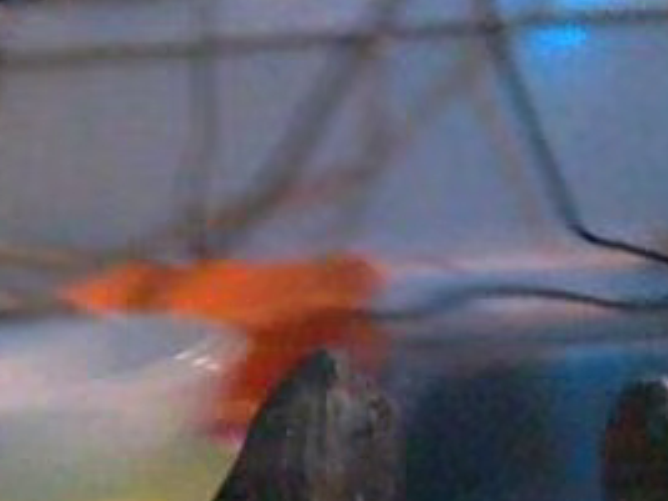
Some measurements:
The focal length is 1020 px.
Please report the distance between the lens and the surface at 158,233. Roughly is fine. Say it as you would aloud.
Answer:
Seventy-four centimetres
Would you say the surface at 502,357 or the surface at 385,193 is farther from the camera?
Answer:
The surface at 385,193
Compute the norm of the vector from the surface at 385,193 to the surface at 158,233. Roughly is fine. Say it as you would aloud.
Answer:
Sixteen centimetres
camera to the surface at 320,150 distance pls
Roughly is fine. Say it as you would aloud.
Answer:
Seventy-two centimetres
Tell me the distance from the camera to the surface at 337,290. Roughly is fine. Say it as you would aloud.
Answer:
Fifty-three centimetres
Please compute the straight-line distance between the surface at 320,150 and the surface at 616,257. Roughly is fine. Say it as you would aloud.
Answer:
Twenty-two centimetres
